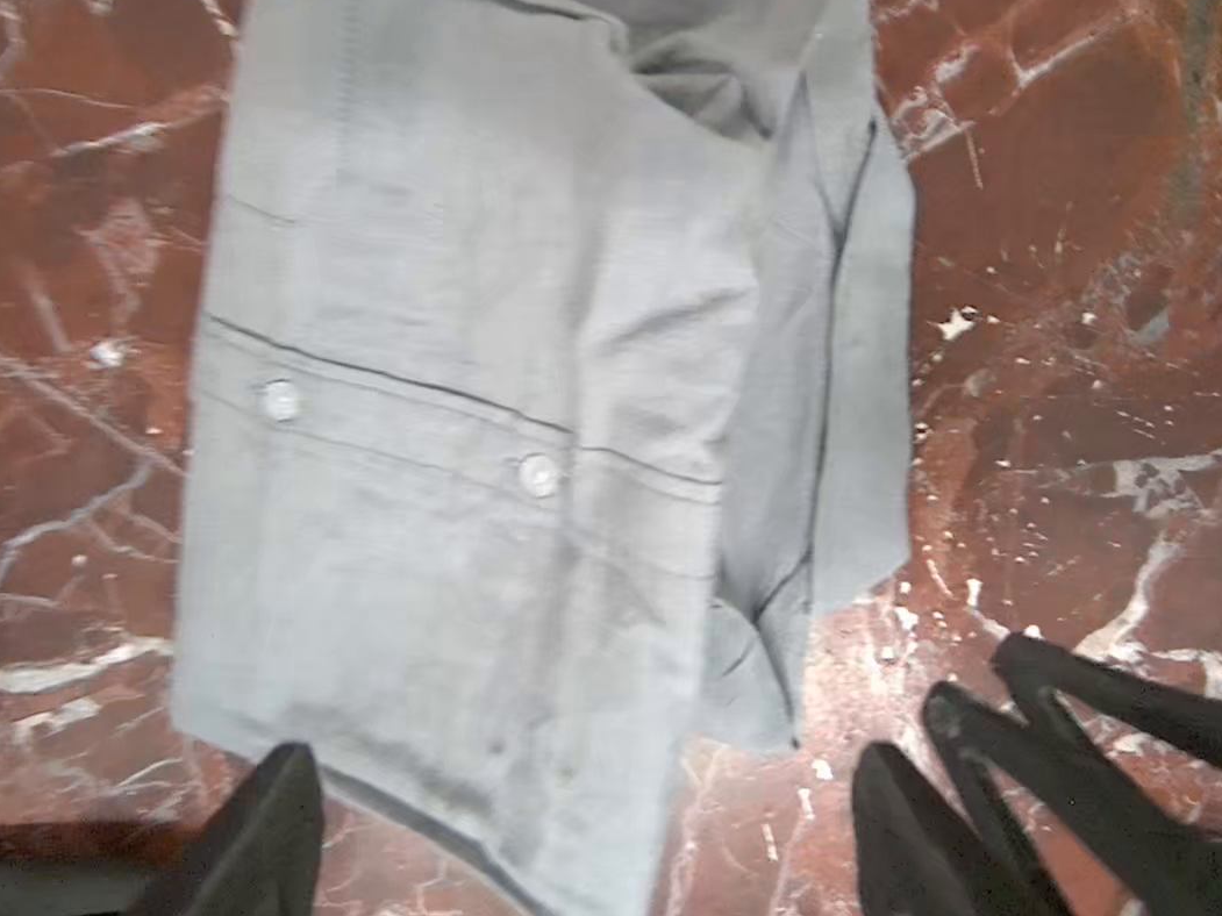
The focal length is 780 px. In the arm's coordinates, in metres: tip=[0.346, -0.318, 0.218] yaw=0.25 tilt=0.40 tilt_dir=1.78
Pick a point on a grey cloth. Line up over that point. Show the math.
Grey cloth: pixel (549, 469)
Where the gripper would land: (571, 501)
Gap right in the picture ~ -0.007 m
Gap up in the picture ~ 0.007 m
Picture right, in the arm's axes = (cos(yaw), sin(yaw)) = (cos(0.25), sin(0.25)) = (0.969, 0.247)
Picture up, in the arm's axes = (-sin(yaw), cos(yaw)) = (-0.247, 0.969)
Move = gap right * picture right + gap up * picture up = -0.007 * (0.969, 0.247) + 0.007 * (-0.247, 0.969) = (-0.009, 0.005) m
New position = tip + move = (0.346, -0.318) + (-0.009, 0.005) = (0.337, -0.313) m
Distance to move = sqrt((-0.009)**2 + 0.005**2) = 0.010 m
Already lined up (within 0.02 m)? 0.010 < 0.02, so yes
